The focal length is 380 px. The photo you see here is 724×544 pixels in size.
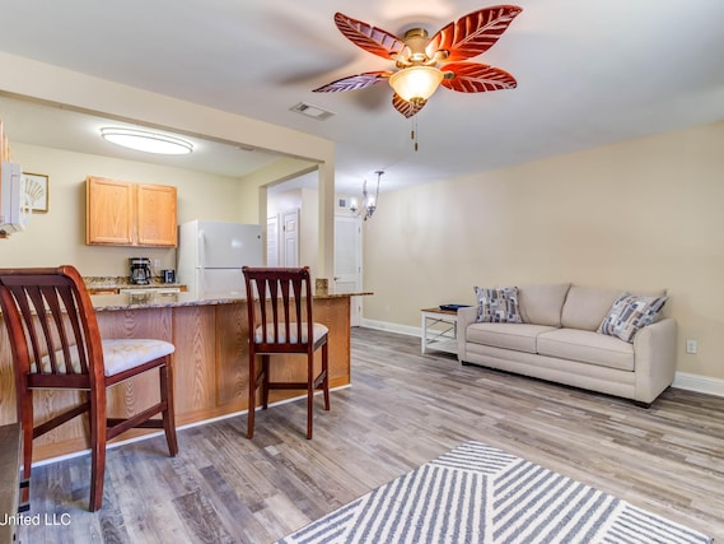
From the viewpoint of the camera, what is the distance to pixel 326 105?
296cm

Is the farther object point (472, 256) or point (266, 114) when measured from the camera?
point (472, 256)

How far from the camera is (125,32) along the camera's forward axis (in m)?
2.09

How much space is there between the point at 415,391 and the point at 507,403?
2.47 feet

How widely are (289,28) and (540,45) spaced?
142 cm

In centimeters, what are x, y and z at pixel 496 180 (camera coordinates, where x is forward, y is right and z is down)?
(484, 175, -118)

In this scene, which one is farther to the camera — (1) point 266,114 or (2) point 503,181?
(2) point 503,181

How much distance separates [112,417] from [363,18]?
270 centimetres

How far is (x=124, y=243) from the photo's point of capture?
445cm

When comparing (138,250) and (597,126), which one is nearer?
(597,126)

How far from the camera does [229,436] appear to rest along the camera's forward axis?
2420 millimetres

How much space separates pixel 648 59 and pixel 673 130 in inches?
63.4

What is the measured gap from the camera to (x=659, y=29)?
198cm

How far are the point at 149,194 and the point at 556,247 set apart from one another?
4855 millimetres

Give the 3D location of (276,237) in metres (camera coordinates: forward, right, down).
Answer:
(6.68, -1.50, -0.61)

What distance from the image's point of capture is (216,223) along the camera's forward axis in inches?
175

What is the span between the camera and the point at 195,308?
2612 millimetres

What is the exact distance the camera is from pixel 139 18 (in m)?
1.97

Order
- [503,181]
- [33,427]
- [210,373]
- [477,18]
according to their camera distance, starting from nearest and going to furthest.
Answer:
[477,18] → [33,427] → [210,373] → [503,181]

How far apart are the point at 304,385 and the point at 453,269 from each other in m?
3.44

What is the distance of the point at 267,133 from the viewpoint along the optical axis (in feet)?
11.1

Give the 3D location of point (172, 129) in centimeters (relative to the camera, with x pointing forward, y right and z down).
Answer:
(292, -146, -110)

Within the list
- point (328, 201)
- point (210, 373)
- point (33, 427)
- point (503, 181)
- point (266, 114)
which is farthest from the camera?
point (503, 181)
